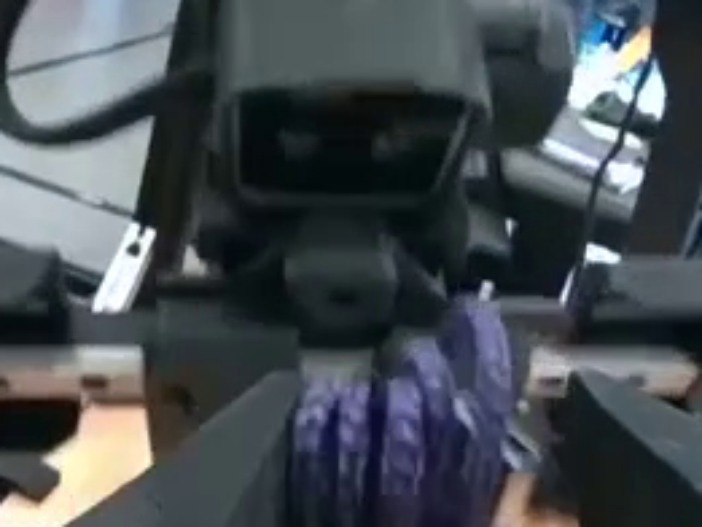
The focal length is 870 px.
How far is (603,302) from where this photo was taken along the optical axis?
7.74 inches

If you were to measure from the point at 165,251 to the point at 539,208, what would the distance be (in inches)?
19.50

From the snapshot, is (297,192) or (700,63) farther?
(700,63)

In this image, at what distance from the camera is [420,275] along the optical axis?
19.4 cm

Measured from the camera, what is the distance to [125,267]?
62.7cm

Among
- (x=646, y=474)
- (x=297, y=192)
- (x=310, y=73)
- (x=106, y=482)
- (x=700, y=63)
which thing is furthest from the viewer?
(x=106, y=482)

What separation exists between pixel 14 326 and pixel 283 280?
5.6 cm

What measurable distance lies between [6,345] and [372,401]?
106 millimetres

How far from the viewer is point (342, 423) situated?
0.335ft

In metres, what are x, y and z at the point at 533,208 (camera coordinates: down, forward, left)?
(-0.063, 0.992, -0.209)

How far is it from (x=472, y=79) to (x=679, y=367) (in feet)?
0.283

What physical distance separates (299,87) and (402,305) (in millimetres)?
53

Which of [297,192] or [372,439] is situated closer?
[372,439]

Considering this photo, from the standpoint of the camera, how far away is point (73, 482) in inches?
21.15

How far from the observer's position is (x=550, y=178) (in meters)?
0.985

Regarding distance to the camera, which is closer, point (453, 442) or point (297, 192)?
point (453, 442)

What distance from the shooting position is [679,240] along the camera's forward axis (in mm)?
535

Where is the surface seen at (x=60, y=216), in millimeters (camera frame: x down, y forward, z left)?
(-153, 2854, 944)

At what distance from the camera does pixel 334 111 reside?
17.0cm

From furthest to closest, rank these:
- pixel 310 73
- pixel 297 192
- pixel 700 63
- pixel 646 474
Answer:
pixel 700 63 → pixel 297 192 → pixel 310 73 → pixel 646 474

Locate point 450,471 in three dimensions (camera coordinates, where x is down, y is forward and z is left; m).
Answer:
(0.025, 0.105, -0.012)

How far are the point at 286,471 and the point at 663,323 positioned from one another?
12.7 cm

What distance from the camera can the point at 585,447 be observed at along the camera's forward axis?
10.2cm
